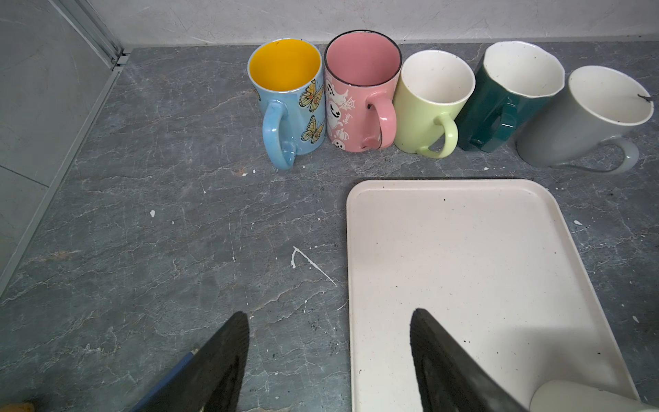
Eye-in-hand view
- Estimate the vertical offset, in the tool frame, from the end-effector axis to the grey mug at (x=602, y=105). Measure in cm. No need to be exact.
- The TCP, moving up or down in the tool frame to center on the grey mug at (x=602, y=105), needs to go 6 cm up.
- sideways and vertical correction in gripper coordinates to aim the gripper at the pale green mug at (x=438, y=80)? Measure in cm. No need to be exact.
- It's 14 cm right and 8 cm up in the gripper's frame.
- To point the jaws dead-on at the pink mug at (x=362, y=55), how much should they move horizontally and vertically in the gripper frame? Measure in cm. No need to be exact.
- The in-plane displacement from the gripper axis to the pink mug at (x=362, y=55) amounts to 4 cm right and 11 cm up.
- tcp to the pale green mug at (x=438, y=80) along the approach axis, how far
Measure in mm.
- 268 mm along the approach axis.
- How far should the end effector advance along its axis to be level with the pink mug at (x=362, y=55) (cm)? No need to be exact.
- 27 cm in the pointing direction.
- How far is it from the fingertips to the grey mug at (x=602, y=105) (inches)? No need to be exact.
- About 15 in from the grey mug at (x=602, y=105).
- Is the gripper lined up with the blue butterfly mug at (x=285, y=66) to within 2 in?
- no
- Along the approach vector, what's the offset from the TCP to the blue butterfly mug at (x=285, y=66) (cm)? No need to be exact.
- The blue butterfly mug at (x=285, y=66): 27 cm.
